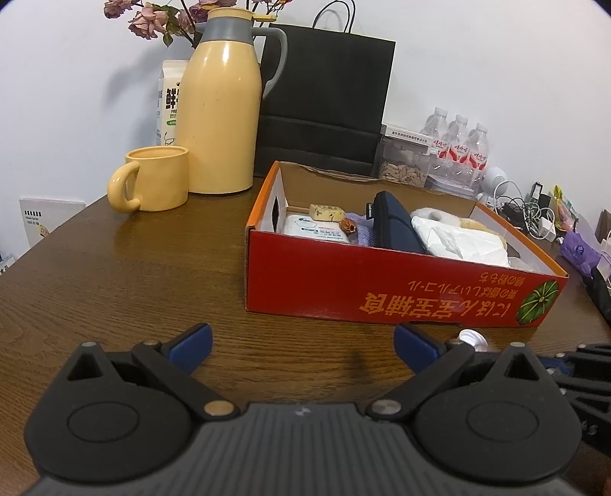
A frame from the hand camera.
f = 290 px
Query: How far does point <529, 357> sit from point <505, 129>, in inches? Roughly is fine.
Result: 31 inches
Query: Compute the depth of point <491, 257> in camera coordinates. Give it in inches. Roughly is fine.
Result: 9 inches
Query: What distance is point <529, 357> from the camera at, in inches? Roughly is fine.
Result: 3 inches
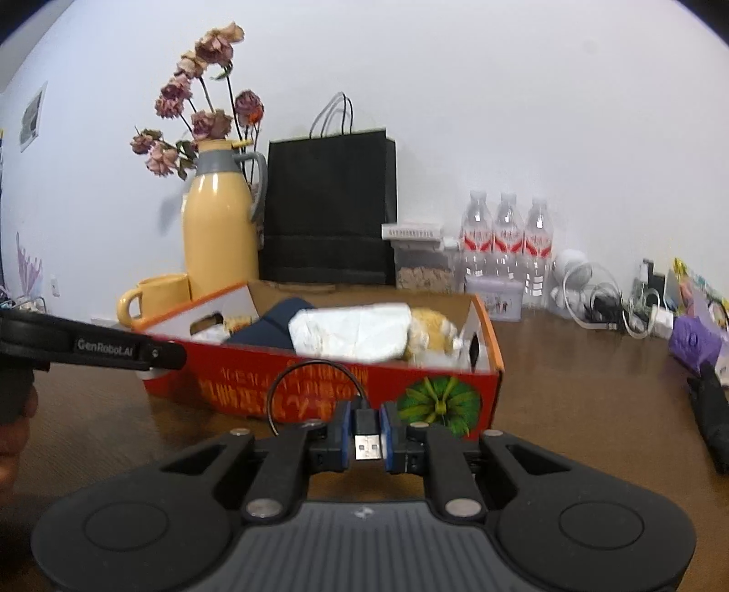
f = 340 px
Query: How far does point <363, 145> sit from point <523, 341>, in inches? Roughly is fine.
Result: 17 inches
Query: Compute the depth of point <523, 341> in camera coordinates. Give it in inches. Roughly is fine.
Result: 18 inches
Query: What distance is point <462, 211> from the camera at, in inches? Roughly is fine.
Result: 25 inches
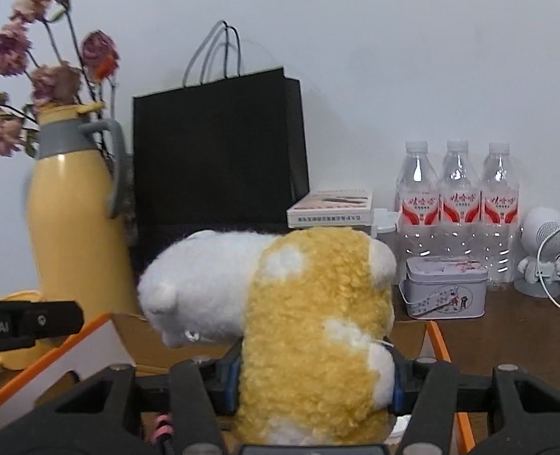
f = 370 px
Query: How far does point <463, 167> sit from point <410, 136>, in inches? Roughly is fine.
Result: 4 inches
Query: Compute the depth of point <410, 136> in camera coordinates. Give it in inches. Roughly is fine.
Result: 21 inches
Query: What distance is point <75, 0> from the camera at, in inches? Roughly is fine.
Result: 24 inches
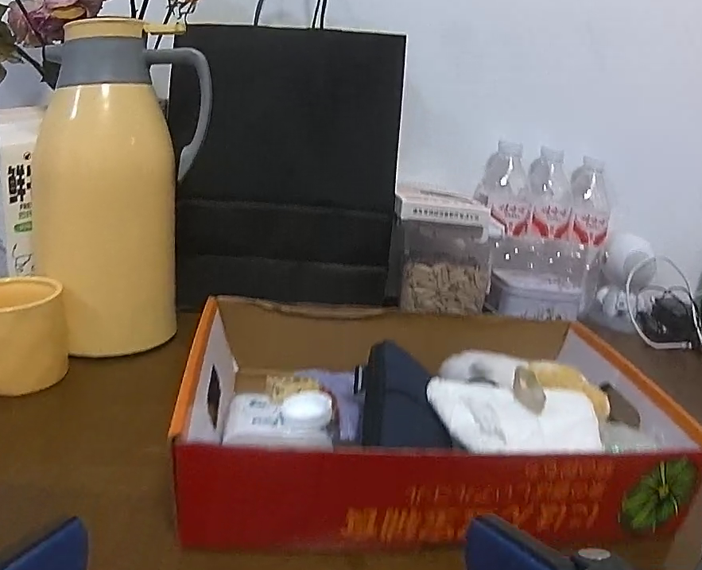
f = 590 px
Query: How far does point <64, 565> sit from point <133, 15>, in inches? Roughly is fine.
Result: 22 inches
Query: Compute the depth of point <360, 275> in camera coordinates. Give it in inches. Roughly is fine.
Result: 26 inches
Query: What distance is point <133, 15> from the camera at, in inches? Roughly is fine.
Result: 21 inches
